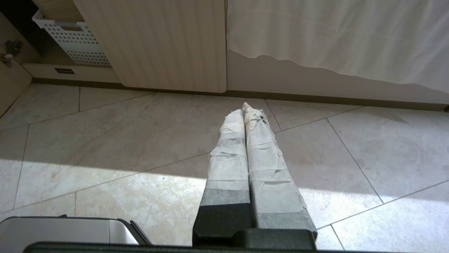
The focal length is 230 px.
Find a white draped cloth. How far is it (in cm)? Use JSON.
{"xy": [376, 39], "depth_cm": 62.0}
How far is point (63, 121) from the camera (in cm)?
88.7
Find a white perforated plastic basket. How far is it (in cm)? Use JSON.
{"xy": [77, 41], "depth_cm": 83.4}
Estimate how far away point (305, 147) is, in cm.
79.3
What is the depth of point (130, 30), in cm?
67.0
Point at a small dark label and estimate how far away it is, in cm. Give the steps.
Pixel: (61, 70)
Endpoints: (55, 70), (73, 71)
Size in the image = sqrt((73 - 55)**2 + (71 - 70)**2) = 18 px
Real size ~ 7.3 cm
Depth = focal length * real size / size in the image = 230 * 7.3 / 18 = 93.3 cm
